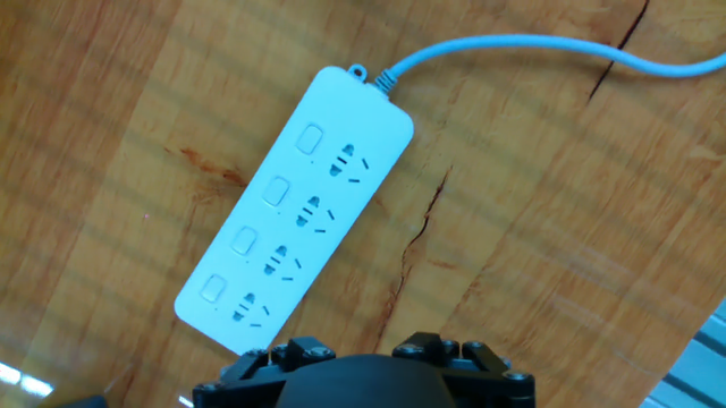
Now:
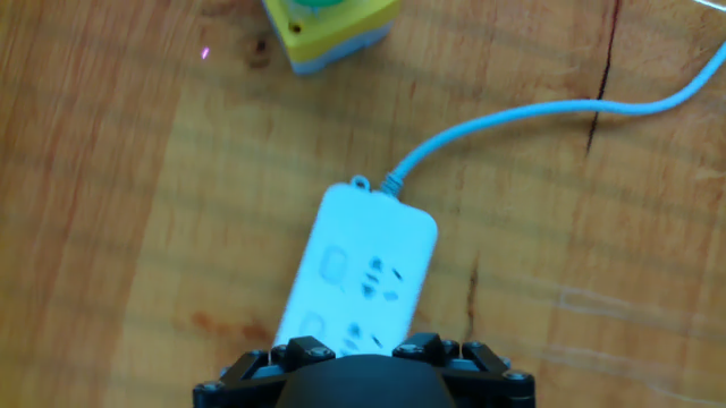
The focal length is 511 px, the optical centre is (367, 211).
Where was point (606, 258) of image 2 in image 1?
[571, 205]
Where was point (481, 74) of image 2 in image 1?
out of view
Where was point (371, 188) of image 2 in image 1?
[366, 80]
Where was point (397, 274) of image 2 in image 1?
[365, 164]
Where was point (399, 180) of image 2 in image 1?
[394, 79]
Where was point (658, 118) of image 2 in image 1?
[674, 83]
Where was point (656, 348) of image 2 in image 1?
[589, 298]
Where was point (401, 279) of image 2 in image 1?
[367, 169]
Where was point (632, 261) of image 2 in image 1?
[596, 214]
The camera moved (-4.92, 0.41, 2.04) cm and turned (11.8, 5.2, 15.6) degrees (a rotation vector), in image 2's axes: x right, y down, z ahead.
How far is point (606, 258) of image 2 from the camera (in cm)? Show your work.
Match in image 1: (571, 205)
Lens distortion: small
Corrected for the turn = (571, 205) rotated by (-11.8, -5.2, -15.6) degrees = (526, 261)
Disparity in x = 526 - 606 = -80 px
Pixels from centre = 526 - 367 = 159 px
Depth = (focal length * move right - pixels from centre * move ahead) / disparity = (511 * (-4.92) - 159 * 2.04) / (-80) = (-2514.12 - 324.36) / (-80) = -2838.48 / (-80) = 35.5 cm
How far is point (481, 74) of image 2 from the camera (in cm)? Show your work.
Match in image 1: out of view, so can't triangulate
Estimated depth: about 35.0 cm
